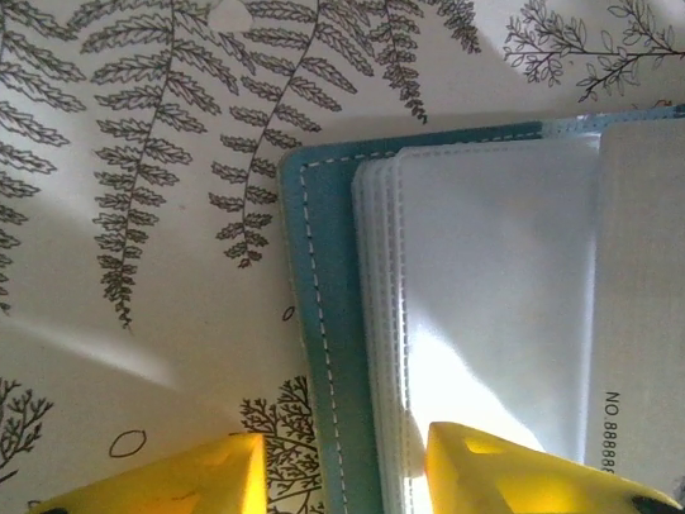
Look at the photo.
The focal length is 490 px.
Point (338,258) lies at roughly 89 millimetres from the camera.
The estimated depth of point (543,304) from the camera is 102 millimetres.
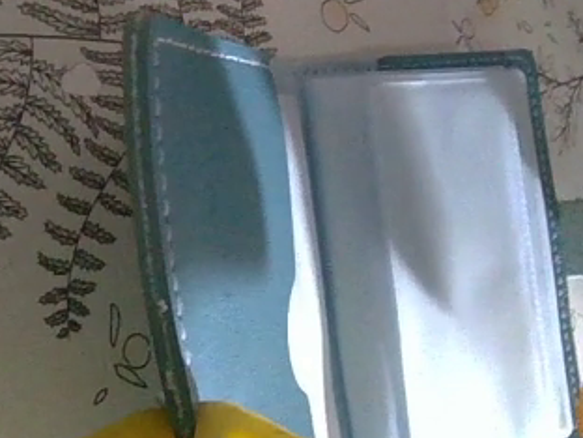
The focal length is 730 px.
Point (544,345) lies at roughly 189 millimetres from the camera.
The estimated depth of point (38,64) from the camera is 113 millimetres.
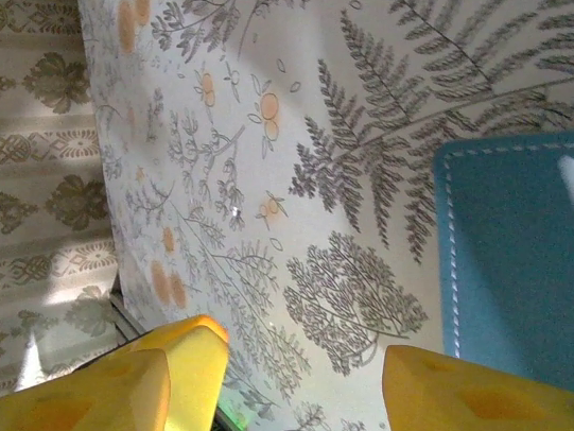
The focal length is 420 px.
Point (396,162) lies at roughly 128 millimetres from the camera.
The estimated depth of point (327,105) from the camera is 147 millimetres.
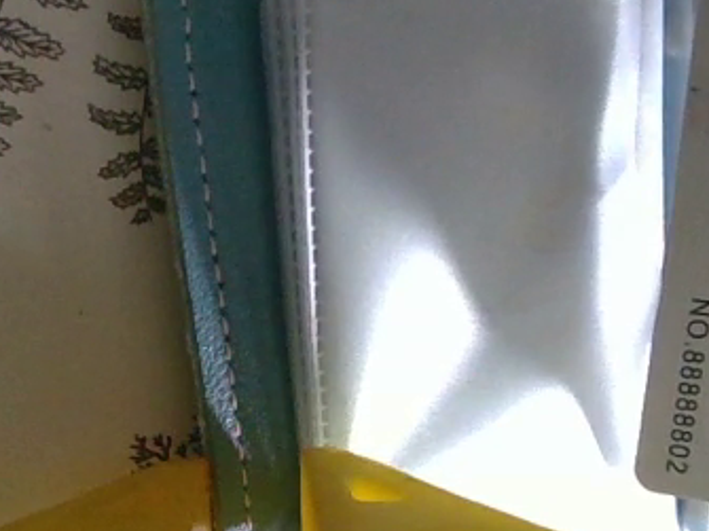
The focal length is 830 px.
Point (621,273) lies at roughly 115 millimetres from the camera.
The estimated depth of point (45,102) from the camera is 83 millimetres.
